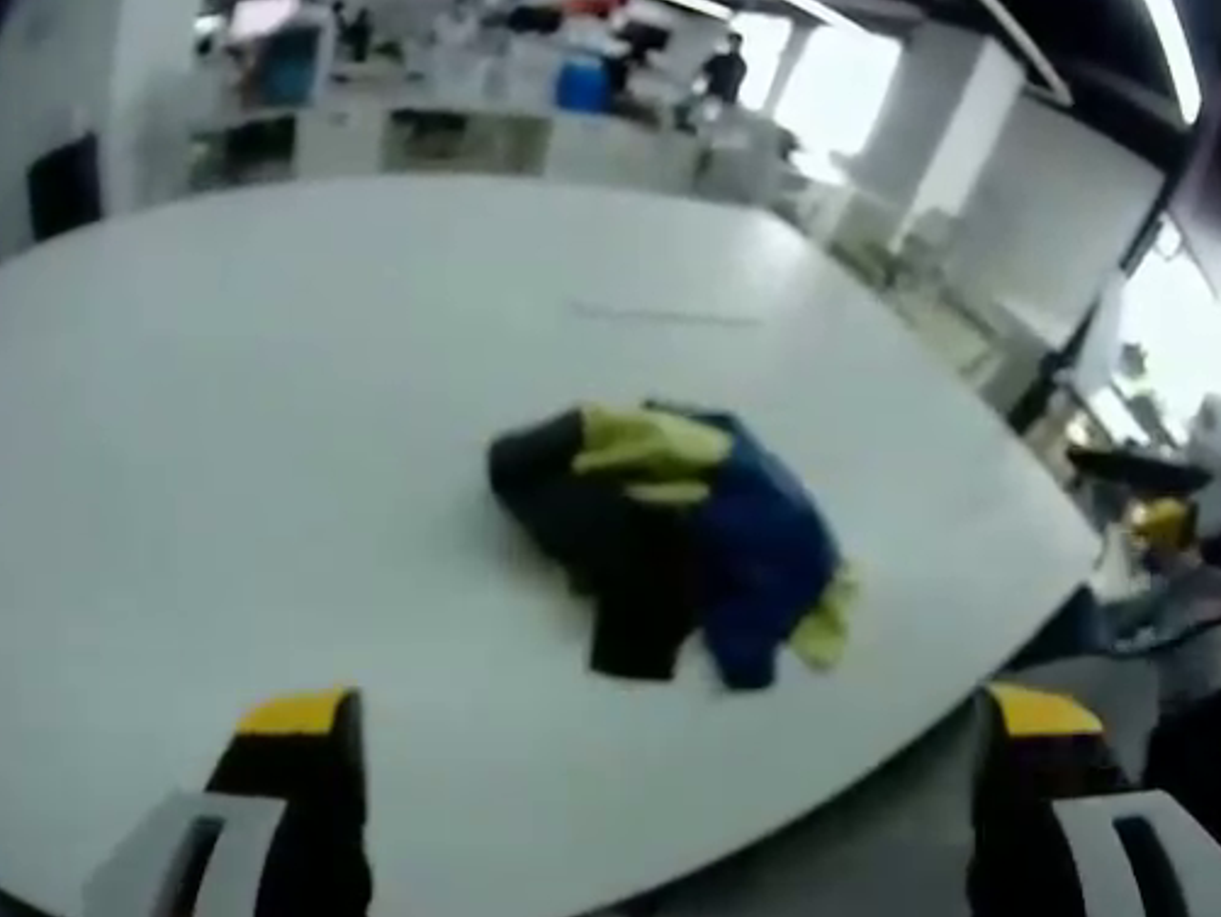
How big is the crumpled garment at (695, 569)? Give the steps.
True size: about 24.9 cm
Edge pixels: (603, 406), (762, 688)
Size in pixels = sqrt((762 - 603)^2 + (688 - 406)^2) = 324 px
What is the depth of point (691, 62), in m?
4.603
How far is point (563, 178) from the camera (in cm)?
213.8
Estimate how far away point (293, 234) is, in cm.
57.8
